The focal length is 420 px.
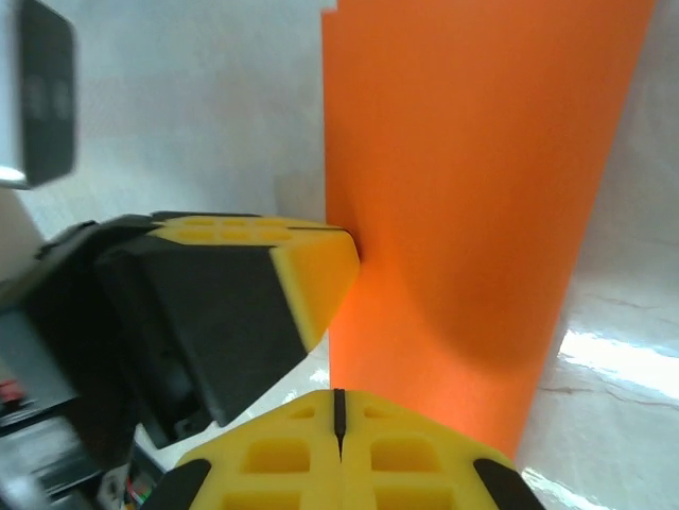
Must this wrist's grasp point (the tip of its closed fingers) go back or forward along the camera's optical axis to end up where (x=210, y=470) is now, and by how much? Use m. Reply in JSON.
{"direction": "back", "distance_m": 0.033}

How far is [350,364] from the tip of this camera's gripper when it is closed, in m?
0.081

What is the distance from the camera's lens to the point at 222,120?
0.578 ft

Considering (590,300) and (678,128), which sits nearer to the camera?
(678,128)

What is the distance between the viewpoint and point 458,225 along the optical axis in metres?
0.123

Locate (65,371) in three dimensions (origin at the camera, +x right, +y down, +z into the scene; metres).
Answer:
(-0.058, 0.025, 0.088)

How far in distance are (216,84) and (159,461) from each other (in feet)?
1.247

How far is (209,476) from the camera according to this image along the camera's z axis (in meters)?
0.059

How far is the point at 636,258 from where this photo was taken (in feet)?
0.320

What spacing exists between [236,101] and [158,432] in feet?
0.406

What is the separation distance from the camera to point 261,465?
0.233 feet

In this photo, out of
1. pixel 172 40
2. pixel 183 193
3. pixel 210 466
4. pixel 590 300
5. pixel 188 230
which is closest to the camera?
pixel 210 466

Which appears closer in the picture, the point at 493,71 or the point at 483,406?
the point at 493,71

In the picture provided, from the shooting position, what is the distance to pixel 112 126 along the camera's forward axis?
0.239m

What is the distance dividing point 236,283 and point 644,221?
0.101m

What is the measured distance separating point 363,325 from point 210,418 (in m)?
0.063

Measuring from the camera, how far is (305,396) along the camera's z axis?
8.5 cm

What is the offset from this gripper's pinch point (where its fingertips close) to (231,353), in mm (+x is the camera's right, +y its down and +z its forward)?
(-31, -7, 27)

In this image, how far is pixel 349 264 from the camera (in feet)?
0.470

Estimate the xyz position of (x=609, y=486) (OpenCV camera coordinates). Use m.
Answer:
(0.080, 0.066, 0.120)

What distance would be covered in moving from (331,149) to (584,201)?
7.9cm

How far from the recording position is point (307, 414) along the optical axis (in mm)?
79

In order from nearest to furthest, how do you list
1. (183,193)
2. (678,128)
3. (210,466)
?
1. (210,466)
2. (678,128)
3. (183,193)

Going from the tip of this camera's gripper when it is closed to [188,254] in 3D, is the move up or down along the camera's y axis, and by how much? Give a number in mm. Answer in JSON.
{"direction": "up", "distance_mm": 36}

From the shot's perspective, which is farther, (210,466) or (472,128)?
(472,128)

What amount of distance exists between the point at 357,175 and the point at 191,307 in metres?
0.068

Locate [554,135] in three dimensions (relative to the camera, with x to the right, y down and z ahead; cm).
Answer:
(5.3, -2.9, 10.0)
